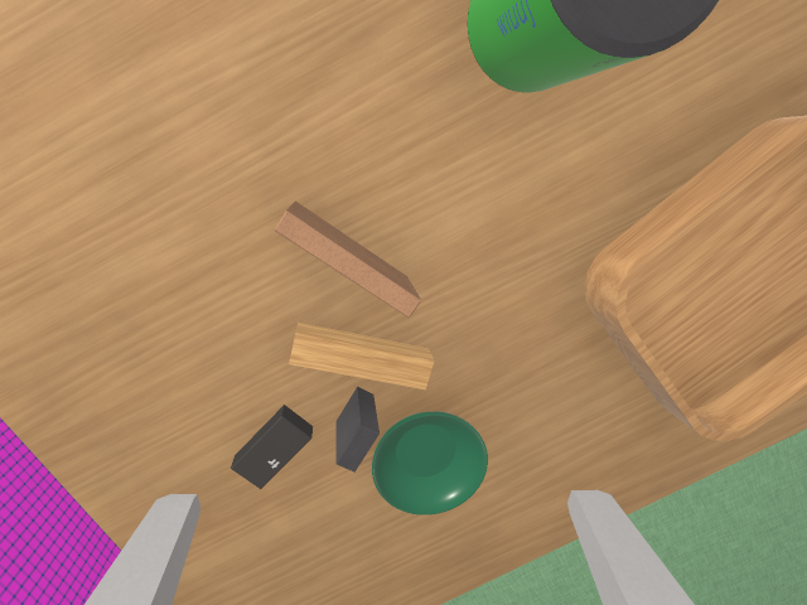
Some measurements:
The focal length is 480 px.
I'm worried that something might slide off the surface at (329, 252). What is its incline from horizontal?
Around 0°
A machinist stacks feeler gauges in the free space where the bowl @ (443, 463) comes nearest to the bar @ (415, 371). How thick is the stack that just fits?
Around 0.7 in
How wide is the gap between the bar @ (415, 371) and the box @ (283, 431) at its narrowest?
Around 1.5 in
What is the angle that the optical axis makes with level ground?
Around 71°
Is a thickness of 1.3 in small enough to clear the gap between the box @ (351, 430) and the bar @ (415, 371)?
No
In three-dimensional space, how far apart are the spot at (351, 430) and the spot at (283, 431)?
Around 2.0 in
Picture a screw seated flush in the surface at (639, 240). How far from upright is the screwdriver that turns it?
Around 90°
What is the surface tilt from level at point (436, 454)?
Around 0°
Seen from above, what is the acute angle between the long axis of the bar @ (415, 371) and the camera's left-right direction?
Around 15°
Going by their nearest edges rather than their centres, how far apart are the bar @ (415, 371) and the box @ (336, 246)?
Around 1.4 in
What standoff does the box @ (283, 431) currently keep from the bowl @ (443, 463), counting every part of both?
Around 1.7 in
